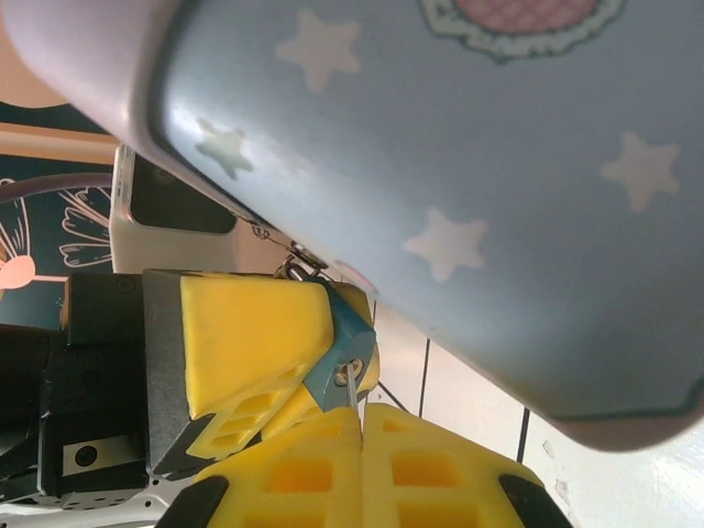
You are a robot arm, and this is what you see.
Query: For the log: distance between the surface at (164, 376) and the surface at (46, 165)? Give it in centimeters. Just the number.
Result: 66.6
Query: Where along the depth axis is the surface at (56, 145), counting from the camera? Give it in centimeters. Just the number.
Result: 62.2
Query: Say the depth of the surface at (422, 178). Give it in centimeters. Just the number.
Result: 4.5
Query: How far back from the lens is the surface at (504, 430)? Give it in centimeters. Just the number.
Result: 22.7
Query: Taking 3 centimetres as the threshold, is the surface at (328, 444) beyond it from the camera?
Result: Yes.
